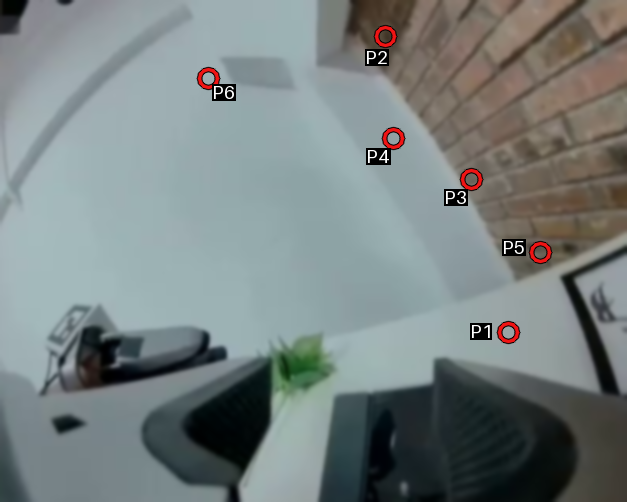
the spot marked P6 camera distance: 75.7 cm.
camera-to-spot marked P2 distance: 45.7 cm.
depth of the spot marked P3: 52.5 cm.
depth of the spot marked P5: 41.8 cm.
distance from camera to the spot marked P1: 23.4 cm.
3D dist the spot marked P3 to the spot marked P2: 44.4 cm.
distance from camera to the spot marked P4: 59.5 cm.
